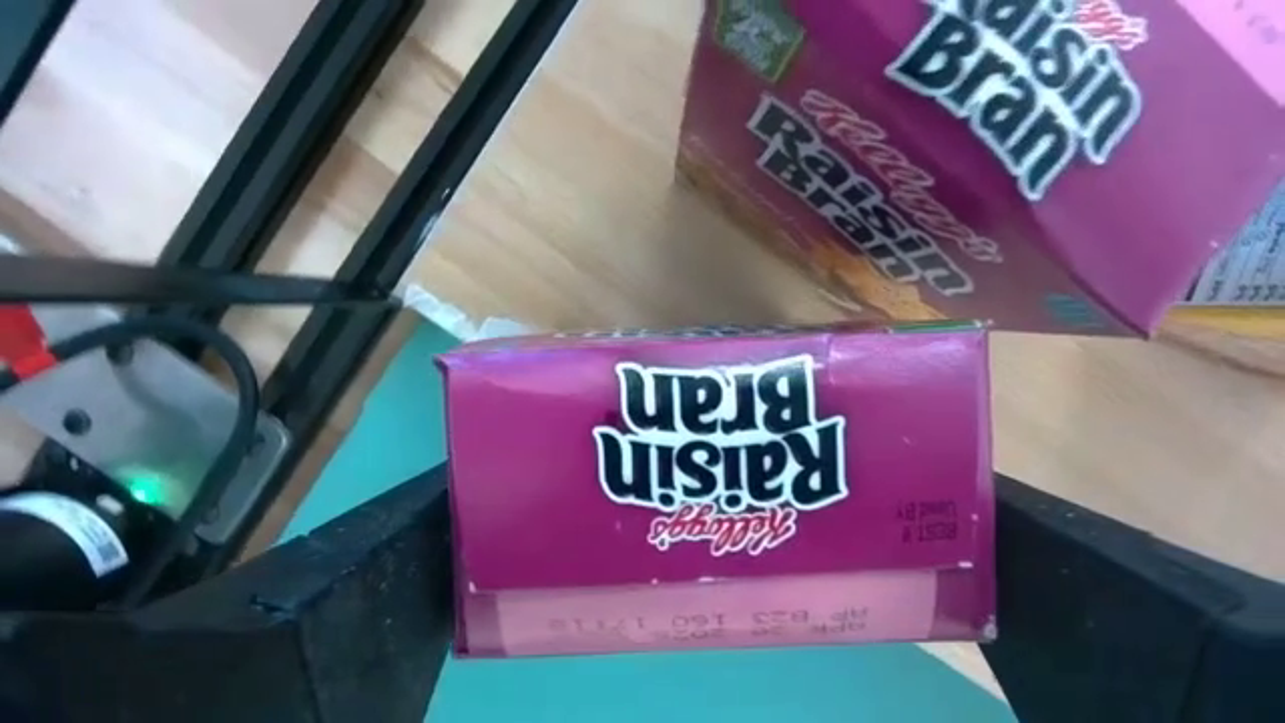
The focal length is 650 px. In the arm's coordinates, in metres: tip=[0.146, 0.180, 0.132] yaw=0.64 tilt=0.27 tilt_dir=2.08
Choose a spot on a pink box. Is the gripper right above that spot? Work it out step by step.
Pink box: at (719, 489)
Spot straight below the gripper: (708, 481)
Gap right in the picture ~ -0.003 m
Gap up in the picture ~ 0.007 m
Picture right, in the arm's axes = (cos(yaw), sin(yaw)) = (cos(0.64), sin(0.64)) = (0.802, 0.597)
Picture up, in the arm's axes = (-sin(yaw), cos(yaw)) = (-0.597, 0.802)
Move = gap right * picture right + gap up * picture up = -0.003 * (0.802, 0.597) + 0.007 * (-0.597, 0.802) = (-0.007, 0.004) m
New position = tip + move = (0.146, 0.180) + (-0.007, 0.004) = (0.139, 0.184) m
Length of the move = sqrt((-0.007)**2 + 0.004**2) = 0.008 m
Lined up (within 0.02 m)? 0.008 < 0.02, so yes
